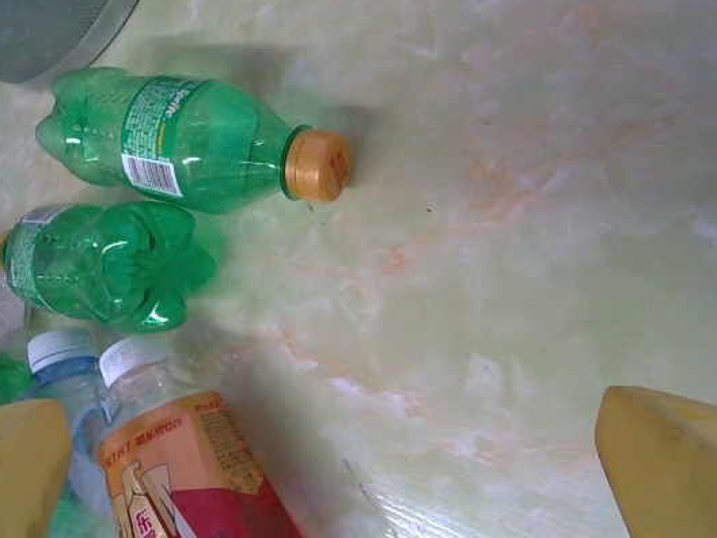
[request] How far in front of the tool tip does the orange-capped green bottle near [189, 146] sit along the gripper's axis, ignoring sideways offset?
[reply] 142 millimetres
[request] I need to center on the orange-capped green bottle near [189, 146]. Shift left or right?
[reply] Left
